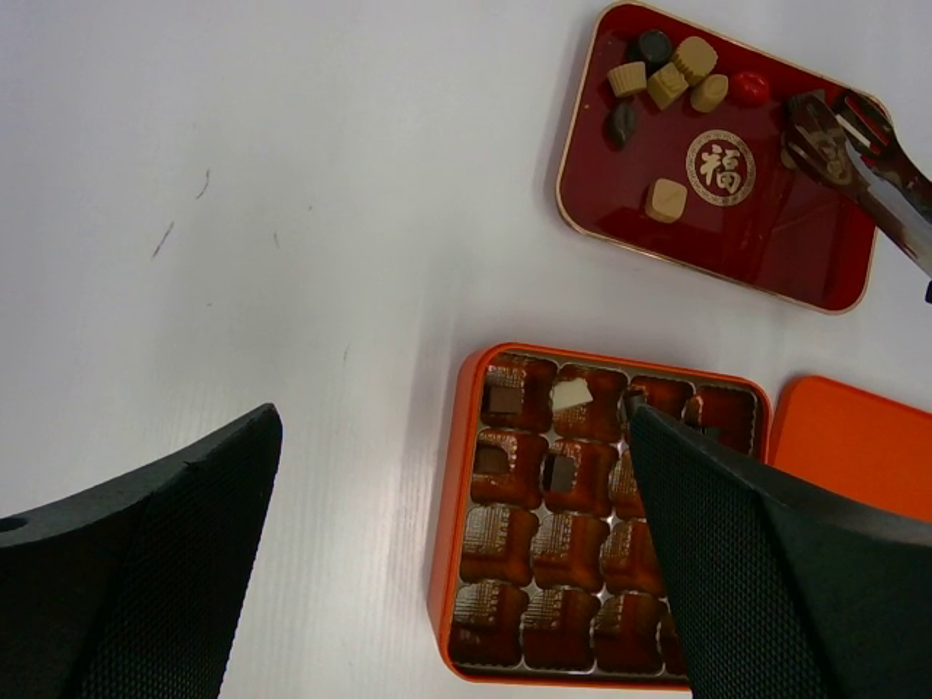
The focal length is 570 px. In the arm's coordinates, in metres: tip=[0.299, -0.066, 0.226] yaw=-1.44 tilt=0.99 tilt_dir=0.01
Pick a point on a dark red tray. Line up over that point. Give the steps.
Dark red tray: pixel (794, 241)
Going straight down, the gripper lands at: (396, 416)
Gap right in the picture ≈ 0.286 m
Gap up in the picture ≈ 0.125 m
Picture right, in the arm's axes = (cos(yaw), sin(yaw)) = (cos(-1.44), sin(-1.44)) = (0.130, -0.991)
Picture up, in the arm's axes = (-sin(yaw), cos(yaw)) = (0.991, 0.130)
Move = gap right × picture right + gap up × picture up = 0.286 × (0.130, -0.991) + 0.125 × (0.991, 0.130) = (0.161, -0.267) m
New position = tip + move = (0.299, -0.066) + (0.161, -0.267) = (0.460, -0.333) m
Distance to move = √(0.161² + (-0.267)²) = 0.312 m
Lined up before moving (within 0.02 m)? 0.312 ≥ 0.02, so no
